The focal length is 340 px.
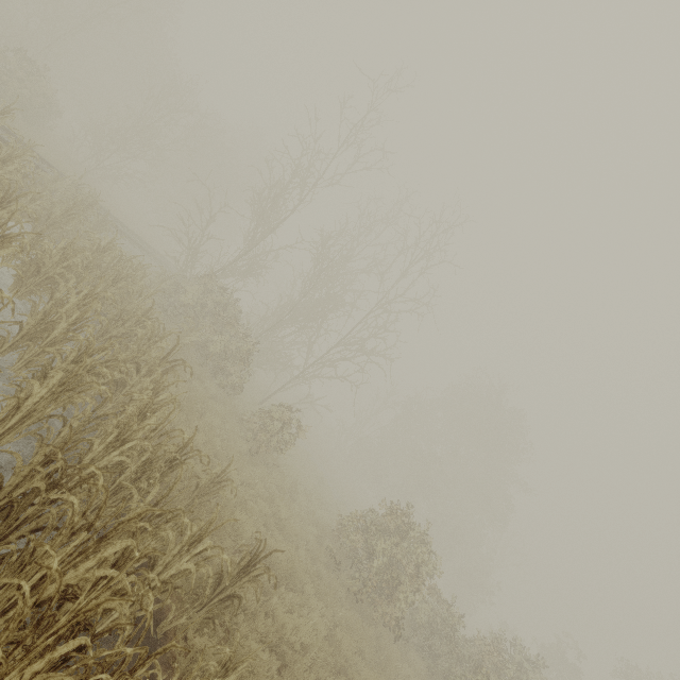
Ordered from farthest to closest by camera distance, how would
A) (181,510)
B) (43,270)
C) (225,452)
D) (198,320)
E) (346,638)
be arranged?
(198,320), (225,452), (346,638), (43,270), (181,510)

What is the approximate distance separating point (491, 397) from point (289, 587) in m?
30.5

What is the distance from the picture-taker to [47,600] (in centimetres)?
285

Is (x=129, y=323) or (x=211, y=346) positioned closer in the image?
(x=129, y=323)

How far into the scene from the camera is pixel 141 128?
813 inches

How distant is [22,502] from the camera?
3.34 m

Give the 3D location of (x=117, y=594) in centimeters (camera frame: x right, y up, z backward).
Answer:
(-216, -247, -330)

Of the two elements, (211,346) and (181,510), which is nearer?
(181,510)

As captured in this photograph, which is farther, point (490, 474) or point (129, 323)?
point (490, 474)

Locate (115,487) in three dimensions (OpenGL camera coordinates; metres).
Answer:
(-3.12, -2.04, -4.72)

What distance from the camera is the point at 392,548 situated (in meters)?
11.2

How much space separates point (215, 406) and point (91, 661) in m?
10.1

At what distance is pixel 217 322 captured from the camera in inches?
570

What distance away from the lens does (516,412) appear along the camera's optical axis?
3431cm

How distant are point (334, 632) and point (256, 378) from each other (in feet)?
64.2

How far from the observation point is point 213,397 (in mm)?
13523

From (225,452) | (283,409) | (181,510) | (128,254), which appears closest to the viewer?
(181,510)

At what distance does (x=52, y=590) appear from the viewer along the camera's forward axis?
113 inches

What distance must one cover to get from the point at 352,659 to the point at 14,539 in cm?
790
